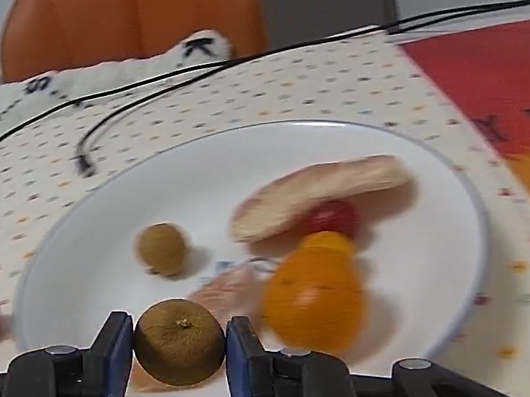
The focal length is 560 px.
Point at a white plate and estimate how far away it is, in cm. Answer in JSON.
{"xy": [425, 237], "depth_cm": 22.9}
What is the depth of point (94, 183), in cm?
41.1
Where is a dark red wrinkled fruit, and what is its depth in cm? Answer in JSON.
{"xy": [330, 217], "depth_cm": 25.2}
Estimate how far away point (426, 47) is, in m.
0.46
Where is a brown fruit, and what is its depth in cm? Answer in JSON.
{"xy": [176, 334], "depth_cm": 12.9}
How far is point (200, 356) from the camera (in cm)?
12.7
